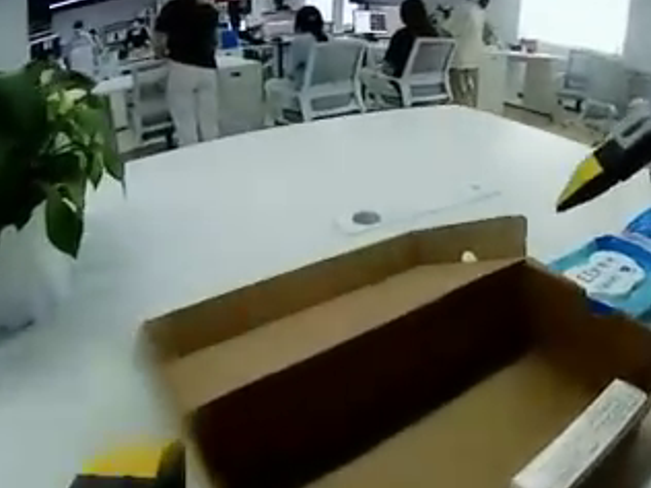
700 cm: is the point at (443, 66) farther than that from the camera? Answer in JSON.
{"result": false}

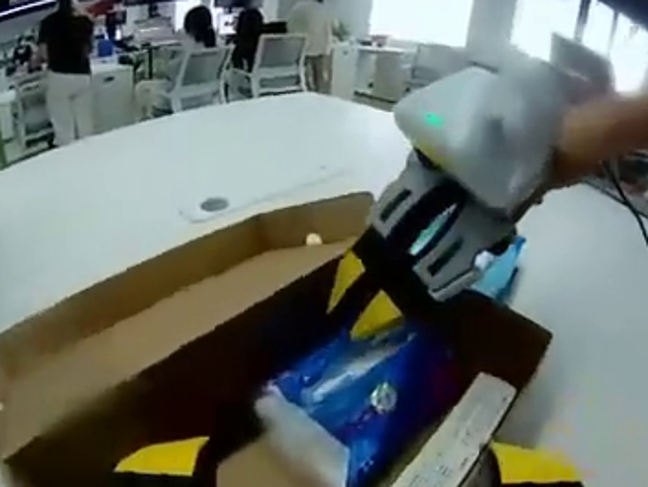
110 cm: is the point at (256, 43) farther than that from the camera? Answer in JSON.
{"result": true}

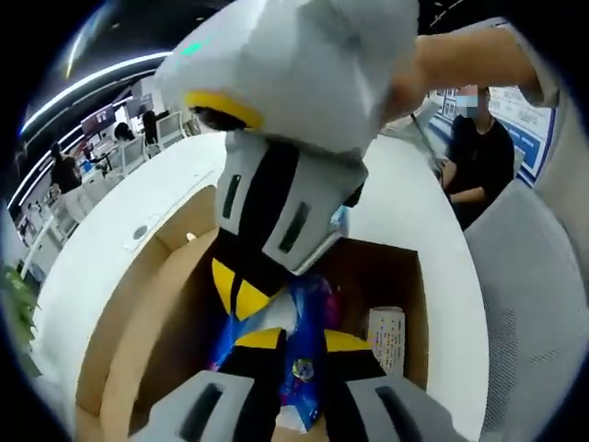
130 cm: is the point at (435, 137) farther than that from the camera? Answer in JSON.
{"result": true}

